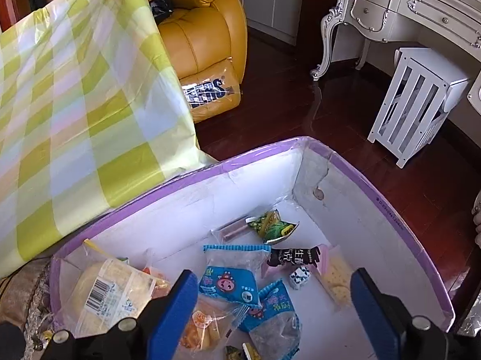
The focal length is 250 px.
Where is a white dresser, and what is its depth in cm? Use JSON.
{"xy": [379, 4], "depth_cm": 79.0}
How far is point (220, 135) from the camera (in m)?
1.05
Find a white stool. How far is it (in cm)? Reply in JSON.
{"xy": [409, 119], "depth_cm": 88.1}
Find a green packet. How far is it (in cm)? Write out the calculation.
Position in the image: (270, 226)
Opposite edges: (263, 214), (286, 238)
Size in the image = √((286 − 263)² + (238 − 214)²) = 33 px
Actual size ≈ 4.1 cm
Distance from the camera = focal length × actual size ÷ size in the image = 250 × 4.1 ÷ 33 = 31.1 cm
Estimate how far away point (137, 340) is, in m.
0.06
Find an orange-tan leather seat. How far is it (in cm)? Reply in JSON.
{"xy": [204, 35], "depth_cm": 78.2}
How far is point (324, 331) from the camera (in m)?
0.26
